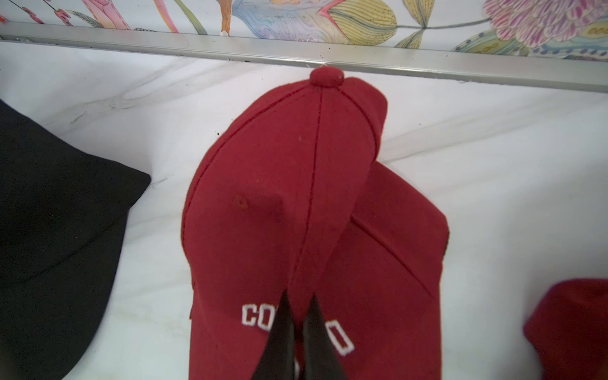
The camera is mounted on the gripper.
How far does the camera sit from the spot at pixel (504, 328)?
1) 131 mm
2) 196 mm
1) 131 mm
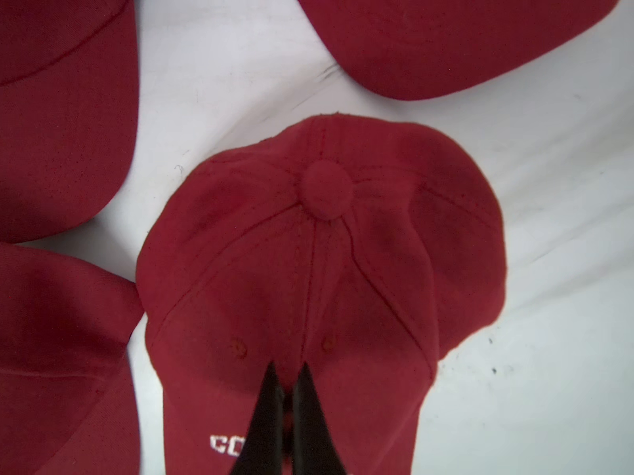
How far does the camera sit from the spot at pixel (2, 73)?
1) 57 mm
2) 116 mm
2) 116 mm
